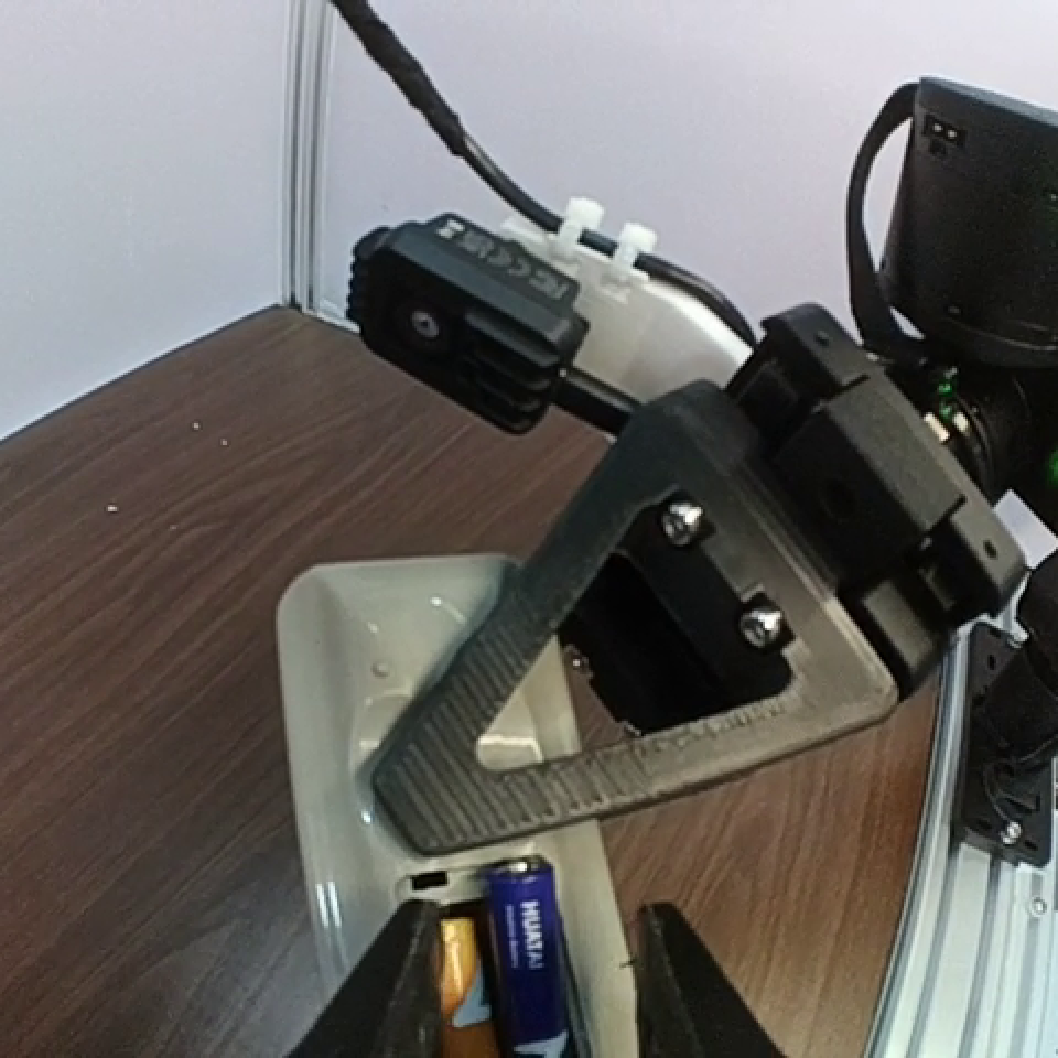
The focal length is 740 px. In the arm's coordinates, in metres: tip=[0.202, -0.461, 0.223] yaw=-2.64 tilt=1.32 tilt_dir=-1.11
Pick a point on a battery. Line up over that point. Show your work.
Battery: pixel (523, 909)
Spot straight below the gripper: (538, 935)
Offset right in the image ≈ -0.002 m
Offset up in the image ≈ 0.002 m
Image right, in the arm's axes = (cos(yaw), sin(yaw)) = (cos(-2.64), sin(-2.64)) = (-0.877, -0.481)
Image up, in the arm's axes = (-sin(yaw), cos(yaw)) = (0.481, -0.877)
Move = offset right × image right + offset up × image up = -0.002 × (-0.877, -0.481) + 0.002 × (0.481, -0.877) = (0.003, -0.001) m
Target = tip + move = (0.202, -0.461) + (0.003, -0.001) = (0.205, -0.462) m
Distance to move = √(0.003² + (-0.001)²) = 0.003 m
Lined up already (within 0.02 m)? 0.003 < 0.02, so yes
